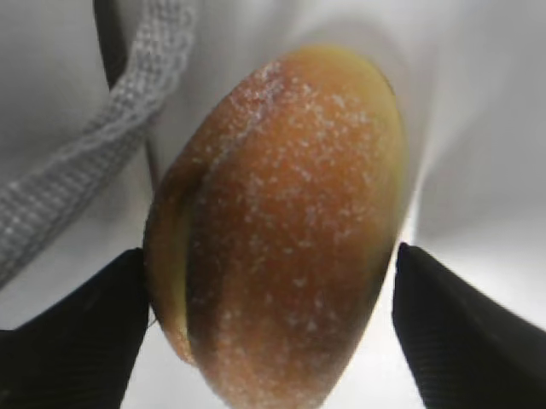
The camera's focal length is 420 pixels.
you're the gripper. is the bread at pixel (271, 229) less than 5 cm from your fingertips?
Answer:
Yes
